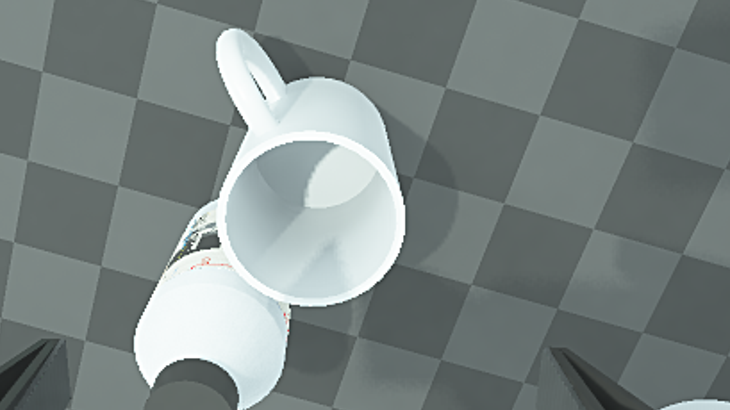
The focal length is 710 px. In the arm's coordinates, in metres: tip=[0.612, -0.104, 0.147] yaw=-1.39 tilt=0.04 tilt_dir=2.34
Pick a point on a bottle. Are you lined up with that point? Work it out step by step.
Bottle: at (206, 344)
Going straight down, the gripper lands at: (323, 112)
Offset right in the picture ≈ -0.038 m
Offset up in the picture ≈ -0.057 m
Picture right, in the arm's axes = (cos(yaw), sin(yaw)) = (cos(-1.39), sin(-1.39)) = (0.180, -0.984)
Picture up, in the arm's axes = (-sin(yaw), cos(yaw)) = (0.984, 0.180)
Move = offset right · picture right + offset up · picture up = -0.038 · (0.180, -0.984) + (-0.057) · (0.984, 0.180) = (-0.063, 0.027) m
New position = tip + move = (0.612, -0.104) + (-0.063, 0.027) = (0.549, -0.077) m
Distance to move = √((-0.063)² + 0.027²) = 0.069 m
Lined up (within 0.02 m)? 0.069 ≥ 0.02, so no
